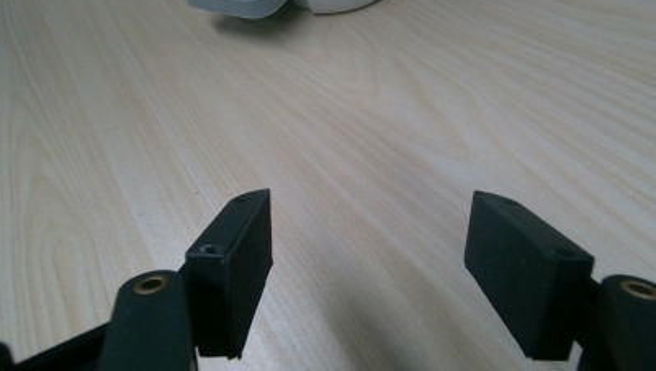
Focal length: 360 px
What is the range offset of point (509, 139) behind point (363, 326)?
~1.0 inches
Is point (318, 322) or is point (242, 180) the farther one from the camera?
point (242, 180)
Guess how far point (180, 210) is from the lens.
~6.4 inches
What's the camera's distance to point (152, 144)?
~7.4 inches
